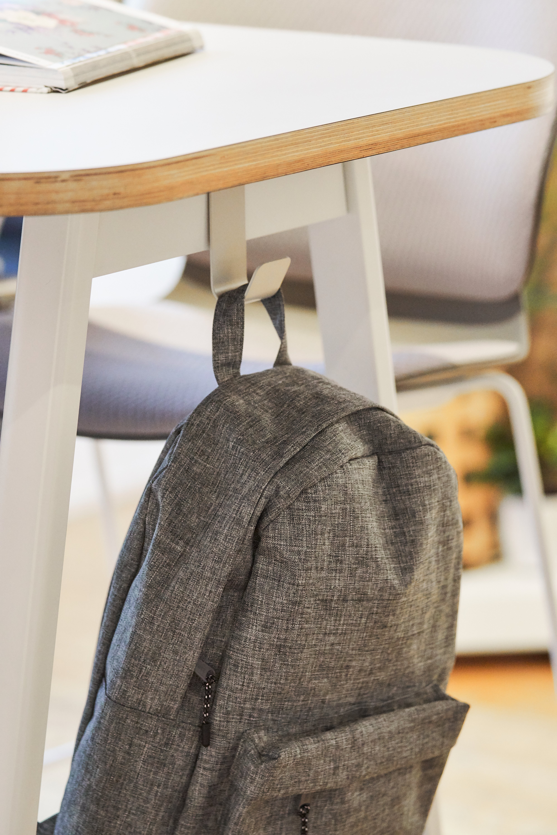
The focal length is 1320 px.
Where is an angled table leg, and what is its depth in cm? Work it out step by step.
Location: (354, 292)
Edge pixels: (344, 164), (361, 392)
Apparent size = sqrt((361 - 344)**2 + (392 - 164)**2) = 229 px
True size ~ 21.8 cm
Distance from the camera = focal length * true size / apparent size = 1320 * 21.8 / 229 = 125.7 cm
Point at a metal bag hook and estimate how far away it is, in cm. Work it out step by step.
Location: (236, 250)
Edge pixels: (215, 191), (257, 300)
Apparent size = sqrt((257 - 215)**2 + (300 - 191)**2) = 117 px
True size ~ 9.8 cm
Distance from the camera = focal length * true size / apparent size = 1320 * 9.8 / 117 = 110.6 cm
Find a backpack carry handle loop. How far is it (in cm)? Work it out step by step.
Location: (235, 332)
Edge pixels: (215, 376), (278, 290)
Apparent size = sqrt((278 - 215)**2 + (376 - 290)**2) = 107 px
True size ~ 9.2 cm
Distance from the camera = focal length * true size / apparent size = 1320 * 9.2 / 107 = 113.5 cm
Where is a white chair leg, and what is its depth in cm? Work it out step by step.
Location: (106, 510)
Edge pixels: (96, 440), (113, 570)
Apparent size = sqrt((113 - 96)**2 + (570 - 440)**2) = 131 px
True size ~ 19.2 cm
Distance from the camera = focal length * true size / apparent size = 1320 * 19.2 / 131 = 193.5 cm
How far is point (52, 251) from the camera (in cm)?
99.1
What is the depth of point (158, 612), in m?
1.085
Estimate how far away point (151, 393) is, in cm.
137.7
